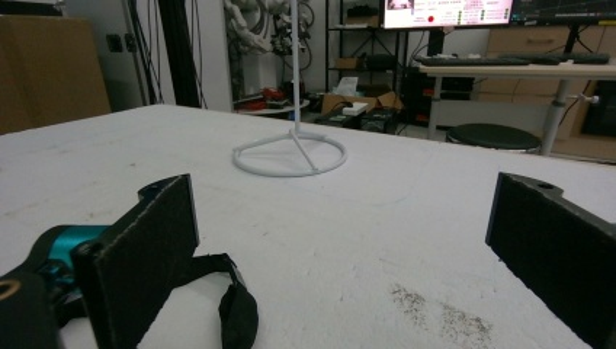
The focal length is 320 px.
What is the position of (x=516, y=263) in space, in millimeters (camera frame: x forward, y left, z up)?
(84, -56, -24)

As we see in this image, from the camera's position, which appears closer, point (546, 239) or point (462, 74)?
point (546, 239)

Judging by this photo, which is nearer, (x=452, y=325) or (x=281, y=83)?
(x=452, y=325)

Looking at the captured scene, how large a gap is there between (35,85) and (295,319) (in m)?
2.012

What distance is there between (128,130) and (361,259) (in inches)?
18.24

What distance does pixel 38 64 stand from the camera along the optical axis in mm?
1556

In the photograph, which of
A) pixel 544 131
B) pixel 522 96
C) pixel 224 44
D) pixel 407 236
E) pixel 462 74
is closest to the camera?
pixel 407 236

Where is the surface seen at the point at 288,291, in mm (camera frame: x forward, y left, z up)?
(181, 11, -67)

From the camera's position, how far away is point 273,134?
18.07 inches

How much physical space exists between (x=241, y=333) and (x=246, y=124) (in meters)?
0.415

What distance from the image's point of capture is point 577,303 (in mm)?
67

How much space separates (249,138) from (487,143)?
0.970 metres

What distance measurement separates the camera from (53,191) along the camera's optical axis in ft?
1.006

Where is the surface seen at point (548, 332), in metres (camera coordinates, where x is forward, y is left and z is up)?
(0.152, -0.117, -0.077)

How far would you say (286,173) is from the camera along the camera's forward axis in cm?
32.4

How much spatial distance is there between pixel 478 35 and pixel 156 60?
215.4 cm

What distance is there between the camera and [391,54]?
3079 mm

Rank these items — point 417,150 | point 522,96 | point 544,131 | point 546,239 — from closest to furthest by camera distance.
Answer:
point 546,239 < point 417,150 < point 544,131 < point 522,96

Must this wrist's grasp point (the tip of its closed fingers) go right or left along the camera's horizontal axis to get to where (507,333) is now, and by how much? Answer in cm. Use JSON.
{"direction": "right", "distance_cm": 8.8}

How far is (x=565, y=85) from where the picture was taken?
1472 millimetres

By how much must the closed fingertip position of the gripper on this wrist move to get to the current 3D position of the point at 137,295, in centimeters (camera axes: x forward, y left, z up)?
(-4.8, 4.4, -1.8)

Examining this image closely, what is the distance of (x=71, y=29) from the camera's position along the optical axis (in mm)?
1650

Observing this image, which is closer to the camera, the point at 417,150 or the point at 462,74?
the point at 417,150

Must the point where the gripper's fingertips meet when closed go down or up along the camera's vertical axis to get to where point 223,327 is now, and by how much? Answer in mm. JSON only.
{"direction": "down", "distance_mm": 65}

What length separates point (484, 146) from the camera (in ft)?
3.613

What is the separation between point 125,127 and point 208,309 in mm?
465

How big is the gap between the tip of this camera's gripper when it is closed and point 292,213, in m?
0.149
